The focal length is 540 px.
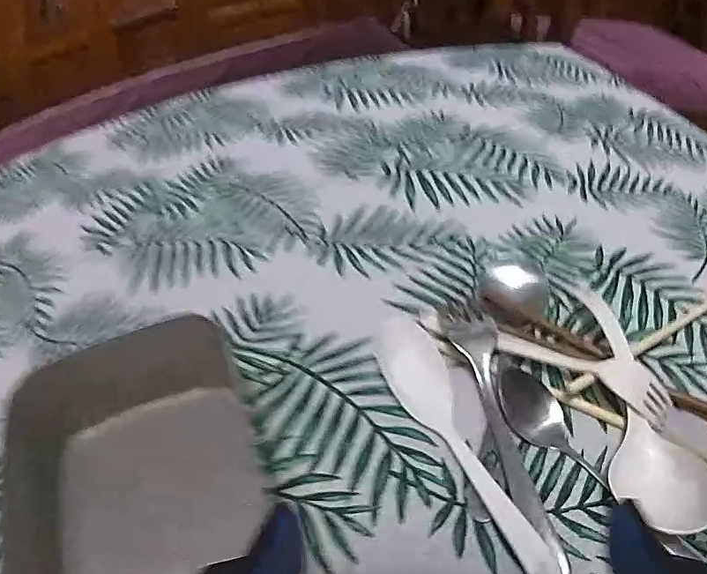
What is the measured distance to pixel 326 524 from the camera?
0.735 feet

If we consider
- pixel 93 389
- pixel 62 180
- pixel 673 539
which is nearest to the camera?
pixel 673 539

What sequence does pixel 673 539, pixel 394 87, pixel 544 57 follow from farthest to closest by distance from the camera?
pixel 544 57, pixel 394 87, pixel 673 539

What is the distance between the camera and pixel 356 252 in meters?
0.37

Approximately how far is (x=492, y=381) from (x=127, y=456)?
0.20 meters

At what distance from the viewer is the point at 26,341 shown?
339mm

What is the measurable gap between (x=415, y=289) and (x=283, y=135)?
0.864 ft

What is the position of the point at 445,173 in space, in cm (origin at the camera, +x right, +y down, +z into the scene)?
(7.3, -9.5, 43.8)

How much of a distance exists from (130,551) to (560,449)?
0.21 metres

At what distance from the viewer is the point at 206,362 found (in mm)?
271

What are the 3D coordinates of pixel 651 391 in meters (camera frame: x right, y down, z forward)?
(0.148, 0.049, 0.237)

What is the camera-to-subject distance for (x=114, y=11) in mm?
1066

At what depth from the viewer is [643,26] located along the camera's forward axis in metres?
1.27

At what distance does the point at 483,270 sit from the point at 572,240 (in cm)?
7.5

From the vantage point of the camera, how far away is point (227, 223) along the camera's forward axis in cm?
40.9

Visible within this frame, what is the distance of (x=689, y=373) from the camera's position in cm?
26.4

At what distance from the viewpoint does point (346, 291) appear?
33.7cm

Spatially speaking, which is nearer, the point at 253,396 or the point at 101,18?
the point at 253,396

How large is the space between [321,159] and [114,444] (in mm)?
299

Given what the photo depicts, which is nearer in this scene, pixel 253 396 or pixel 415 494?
pixel 415 494

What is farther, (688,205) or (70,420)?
(688,205)

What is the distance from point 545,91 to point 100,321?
0.52 meters

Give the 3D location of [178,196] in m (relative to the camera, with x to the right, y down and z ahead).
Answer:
(-0.153, -0.081, 0.452)
